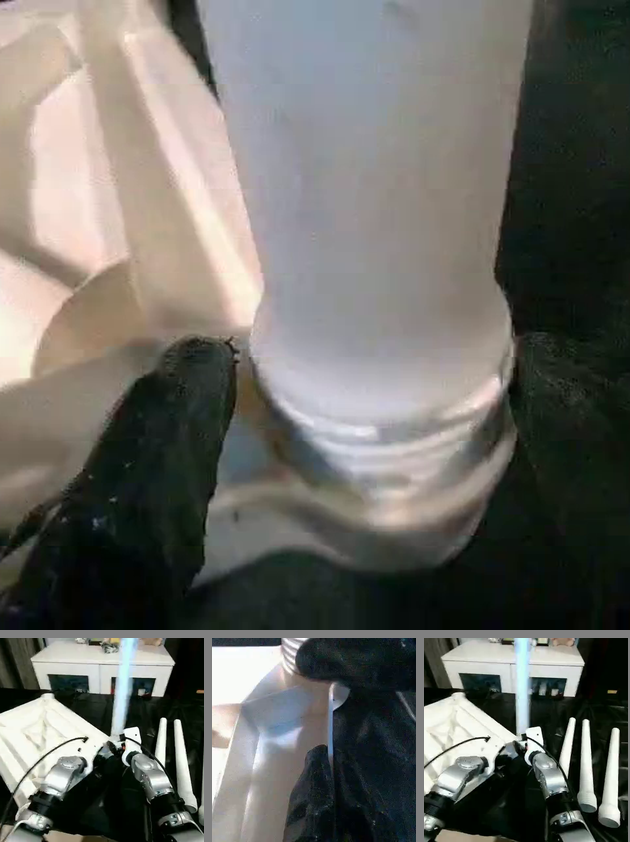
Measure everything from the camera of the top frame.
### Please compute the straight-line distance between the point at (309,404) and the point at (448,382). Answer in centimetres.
About 2.6 centimeters.

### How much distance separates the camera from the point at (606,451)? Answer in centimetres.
The camera is 7.3 centimeters from the point at (606,451).

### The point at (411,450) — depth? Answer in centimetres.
9.9 centimeters, roughly.

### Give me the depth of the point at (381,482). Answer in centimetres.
Depth: 10.2 centimeters.

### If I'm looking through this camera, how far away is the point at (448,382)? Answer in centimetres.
Estimated at 9.5 centimeters.

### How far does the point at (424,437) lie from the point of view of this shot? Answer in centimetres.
9.8 centimeters.

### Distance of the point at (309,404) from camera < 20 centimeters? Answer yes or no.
yes

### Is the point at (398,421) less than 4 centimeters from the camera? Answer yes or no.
no

